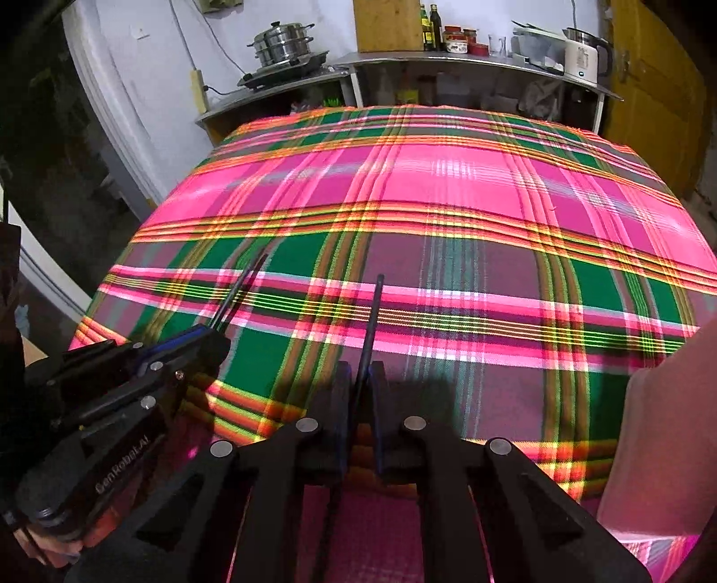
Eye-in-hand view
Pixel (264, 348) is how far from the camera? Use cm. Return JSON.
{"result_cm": 14.8}

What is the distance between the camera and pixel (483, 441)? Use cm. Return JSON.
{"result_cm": 9.9}

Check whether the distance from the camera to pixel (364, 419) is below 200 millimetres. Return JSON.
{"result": true}

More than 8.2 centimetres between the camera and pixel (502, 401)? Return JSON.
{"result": true}

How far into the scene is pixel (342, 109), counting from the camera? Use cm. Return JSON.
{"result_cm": 36.1}

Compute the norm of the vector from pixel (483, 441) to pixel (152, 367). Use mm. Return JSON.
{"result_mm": 152}

